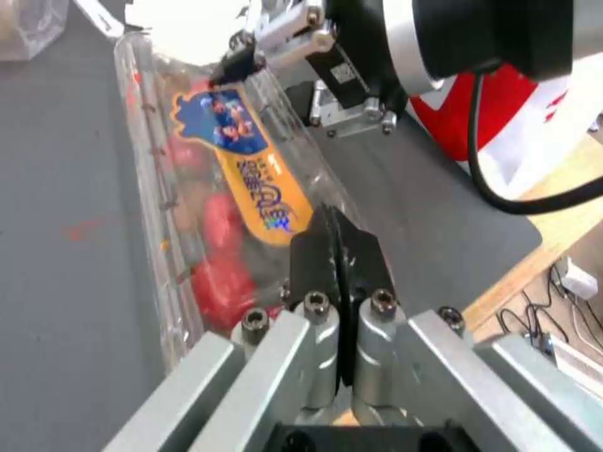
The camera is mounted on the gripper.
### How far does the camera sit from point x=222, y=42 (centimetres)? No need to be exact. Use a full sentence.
The depth of point x=222, y=42 is 27 centimetres.

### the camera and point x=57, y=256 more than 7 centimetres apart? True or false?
true

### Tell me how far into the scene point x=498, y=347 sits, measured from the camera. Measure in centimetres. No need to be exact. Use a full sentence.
The z-distance from the camera to point x=498, y=347 is 8 centimetres.

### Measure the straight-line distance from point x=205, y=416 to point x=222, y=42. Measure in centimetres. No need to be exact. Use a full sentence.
From point x=205, y=416 to point x=222, y=42 it is 26 centimetres.

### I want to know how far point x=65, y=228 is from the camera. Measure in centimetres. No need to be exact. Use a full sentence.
Relative to the camera, point x=65, y=228 sits at a depth of 16 centimetres.

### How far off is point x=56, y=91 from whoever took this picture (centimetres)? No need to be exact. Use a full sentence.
The depth of point x=56, y=91 is 21 centimetres.

